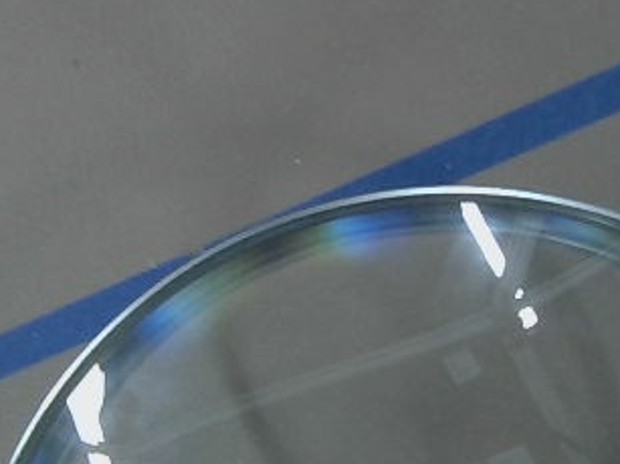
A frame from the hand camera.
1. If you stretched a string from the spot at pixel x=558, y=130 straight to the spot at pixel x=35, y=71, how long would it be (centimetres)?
Approx. 12.2 centimetres
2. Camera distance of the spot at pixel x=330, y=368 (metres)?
Approx. 0.218 metres
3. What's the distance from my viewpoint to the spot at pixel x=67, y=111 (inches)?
Approx. 8.9 inches
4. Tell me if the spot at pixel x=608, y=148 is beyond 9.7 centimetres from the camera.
Yep
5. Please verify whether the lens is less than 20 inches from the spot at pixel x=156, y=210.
Yep
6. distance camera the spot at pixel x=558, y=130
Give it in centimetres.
Approx. 21.4 centimetres
